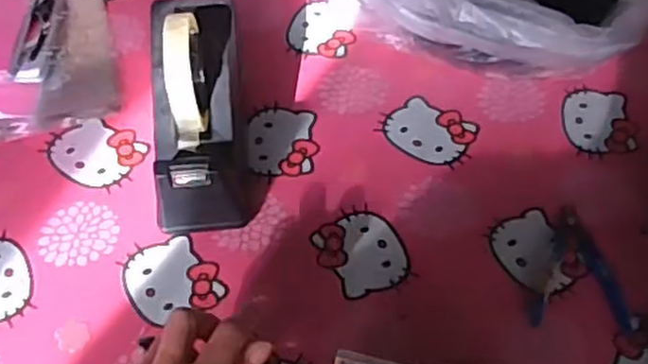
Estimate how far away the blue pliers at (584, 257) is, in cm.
60.9
